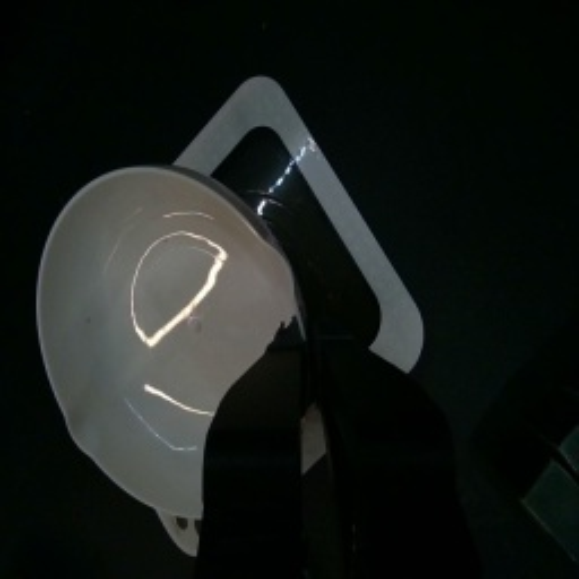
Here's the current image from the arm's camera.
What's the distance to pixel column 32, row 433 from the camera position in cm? 25.9
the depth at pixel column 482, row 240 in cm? 20.2
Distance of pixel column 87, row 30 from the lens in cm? 25.5
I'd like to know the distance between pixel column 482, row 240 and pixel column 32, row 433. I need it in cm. 32.0
